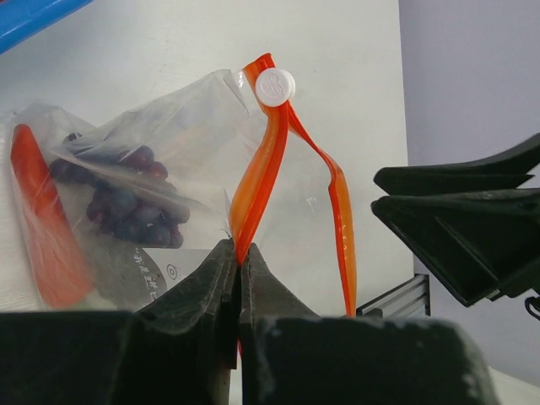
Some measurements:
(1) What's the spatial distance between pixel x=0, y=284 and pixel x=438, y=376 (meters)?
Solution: 0.332 m.
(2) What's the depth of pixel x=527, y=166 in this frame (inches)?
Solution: 10.3 in.
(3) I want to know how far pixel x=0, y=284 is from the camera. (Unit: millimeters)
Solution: 272 mm.
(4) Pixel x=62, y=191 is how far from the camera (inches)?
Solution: 11.8 in.
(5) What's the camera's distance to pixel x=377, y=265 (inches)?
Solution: 26.7 in.
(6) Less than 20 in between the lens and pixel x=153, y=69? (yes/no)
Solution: Yes.
